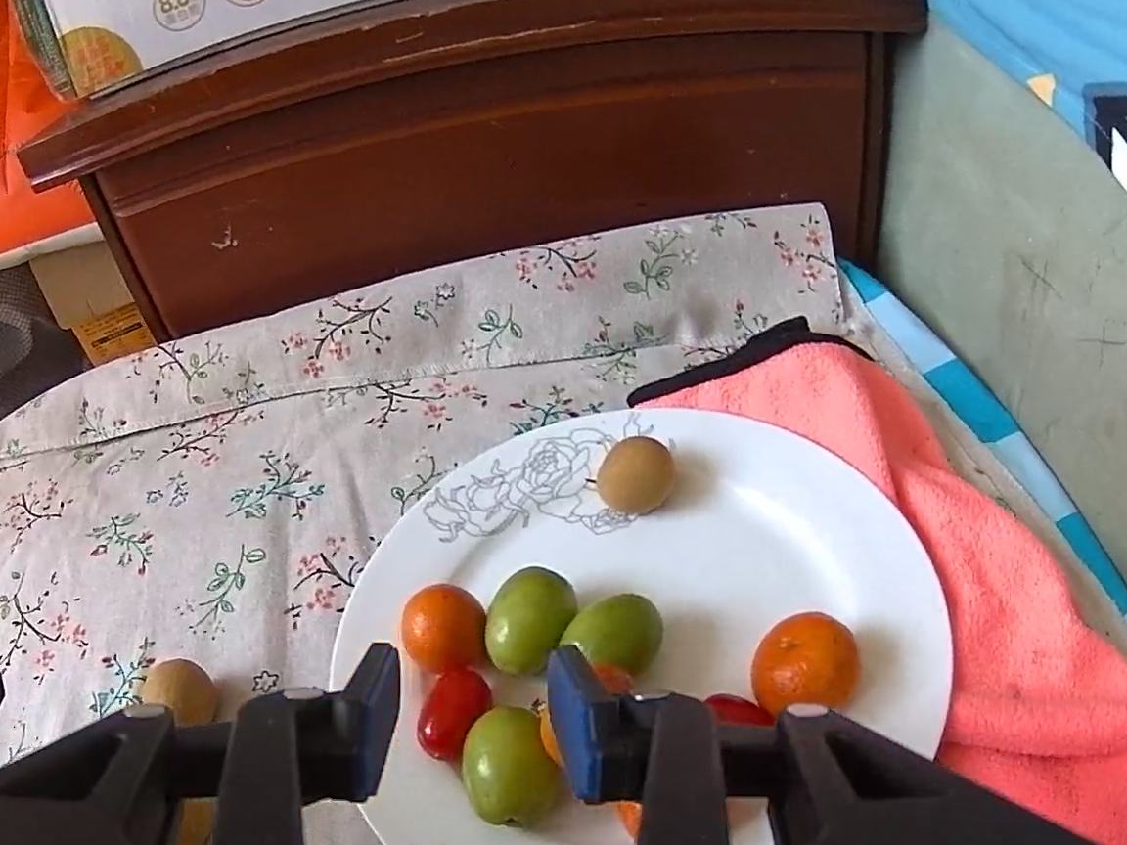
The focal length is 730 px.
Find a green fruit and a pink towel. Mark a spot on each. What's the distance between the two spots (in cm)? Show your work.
Green fruit: at (528, 611), depth ~ 22.1 cm
Pink towel: at (1056, 727), depth ~ 15.0 cm
Offset in the image plane ~ 15.4 cm
Depth offset = 22.1 - 15.0 = 7.1 cm
Total distance = sqrt(offset in the image plane**2 + depth offset**2) = sqrt(15.4**2 + 7.1**2) = 17.0 cm
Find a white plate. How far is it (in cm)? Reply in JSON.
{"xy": [773, 527], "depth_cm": 24.4}
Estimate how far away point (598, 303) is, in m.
0.355
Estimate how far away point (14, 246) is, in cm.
43.4
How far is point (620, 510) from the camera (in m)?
0.260
